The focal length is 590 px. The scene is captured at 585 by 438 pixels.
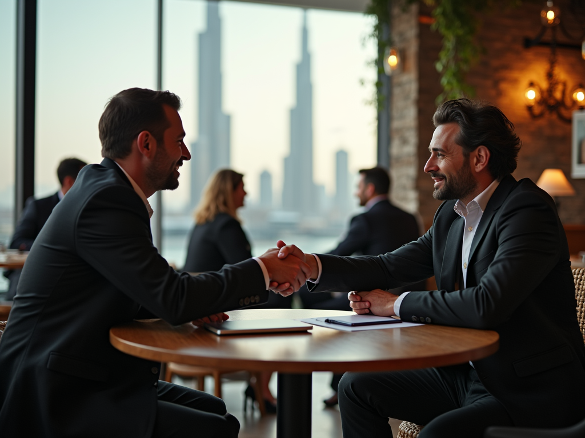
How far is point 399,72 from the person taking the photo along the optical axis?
20.1 ft

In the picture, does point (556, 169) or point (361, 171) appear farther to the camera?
point (556, 169)

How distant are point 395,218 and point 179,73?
2796 mm

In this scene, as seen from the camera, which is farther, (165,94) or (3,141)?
(3,141)

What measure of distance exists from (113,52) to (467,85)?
3426mm

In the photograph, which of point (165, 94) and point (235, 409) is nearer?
point (165, 94)

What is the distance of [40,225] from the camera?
4.34 m

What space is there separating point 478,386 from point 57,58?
502cm

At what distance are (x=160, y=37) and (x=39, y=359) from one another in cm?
476

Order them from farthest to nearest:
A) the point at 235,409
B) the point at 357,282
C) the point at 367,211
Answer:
the point at 367,211 → the point at 235,409 → the point at 357,282

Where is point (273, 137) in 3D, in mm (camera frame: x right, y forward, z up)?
(-198, 6059, 842)

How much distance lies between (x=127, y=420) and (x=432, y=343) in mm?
755

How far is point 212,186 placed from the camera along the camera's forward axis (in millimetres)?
3947

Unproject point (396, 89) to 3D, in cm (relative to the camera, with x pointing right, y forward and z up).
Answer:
(110, 620, 137)

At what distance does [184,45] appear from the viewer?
5738 mm

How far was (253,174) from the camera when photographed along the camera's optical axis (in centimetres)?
603

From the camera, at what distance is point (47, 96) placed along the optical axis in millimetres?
5410

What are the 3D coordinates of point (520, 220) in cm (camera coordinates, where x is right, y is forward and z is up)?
(63, 163, 0)

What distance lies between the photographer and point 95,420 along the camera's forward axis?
1401mm

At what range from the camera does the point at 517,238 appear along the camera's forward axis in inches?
62.9

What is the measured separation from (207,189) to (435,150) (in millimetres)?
2213

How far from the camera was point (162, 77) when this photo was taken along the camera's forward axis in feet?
18.6

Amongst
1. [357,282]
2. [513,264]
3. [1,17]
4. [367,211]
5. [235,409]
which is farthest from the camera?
[1,17]
